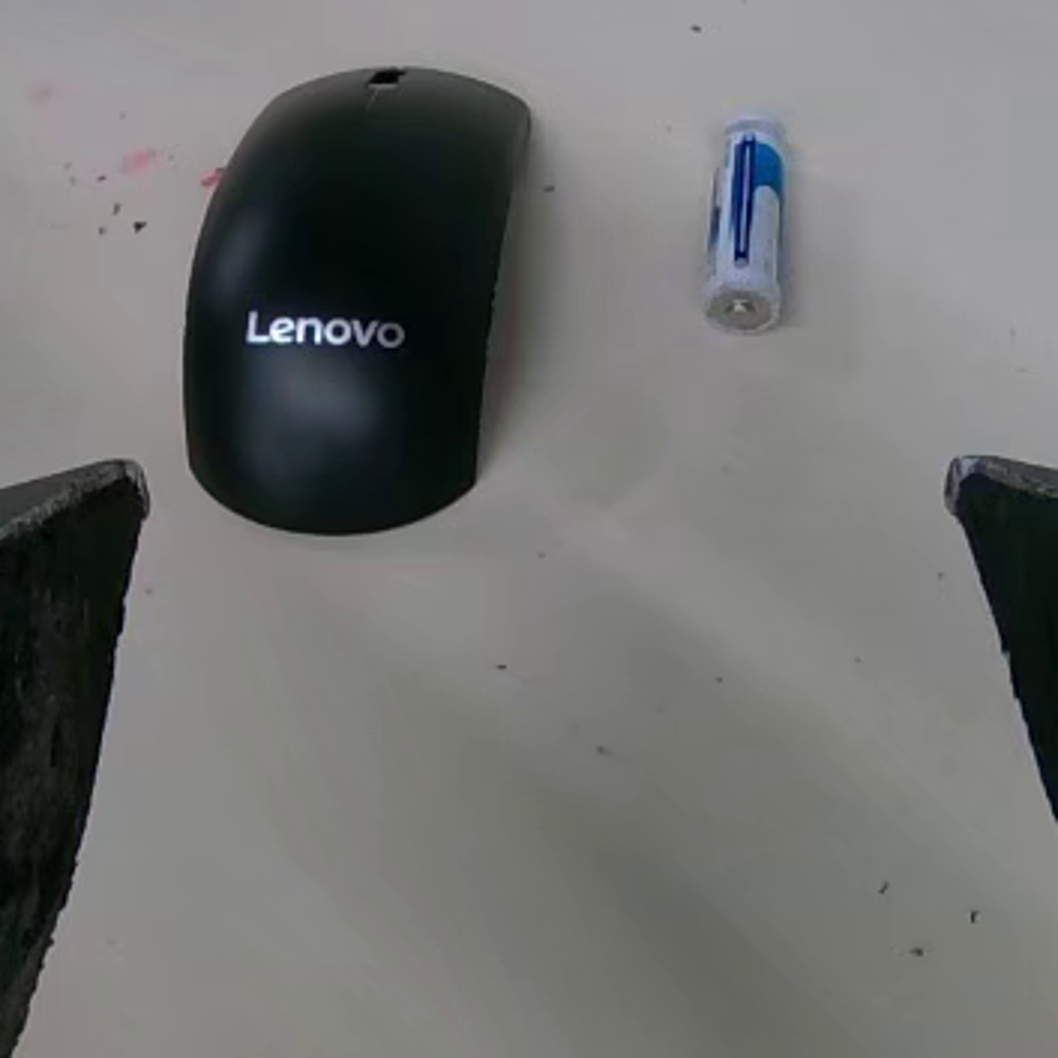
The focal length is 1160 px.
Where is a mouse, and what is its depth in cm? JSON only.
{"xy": [346, 274], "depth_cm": 19.4}
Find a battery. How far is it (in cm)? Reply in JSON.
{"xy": [750, 184], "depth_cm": 21.8}
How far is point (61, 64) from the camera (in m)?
0.27
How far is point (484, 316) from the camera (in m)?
0.20
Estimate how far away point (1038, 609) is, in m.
0.09
